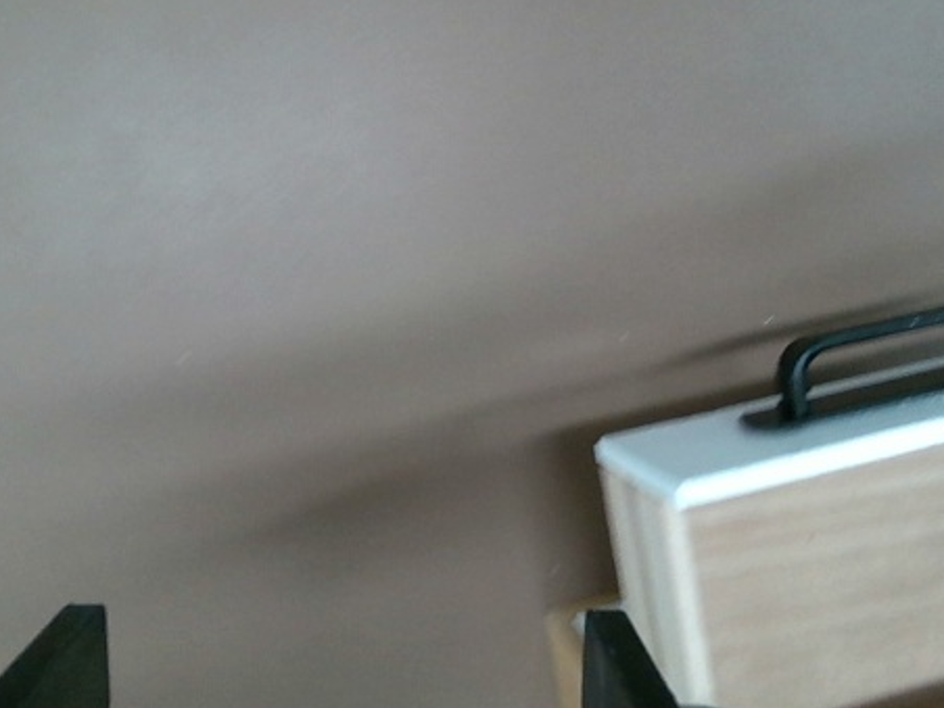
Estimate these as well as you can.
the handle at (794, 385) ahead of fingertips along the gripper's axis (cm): 19.1
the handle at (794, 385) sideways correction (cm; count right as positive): 18.3
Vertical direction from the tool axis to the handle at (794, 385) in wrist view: up
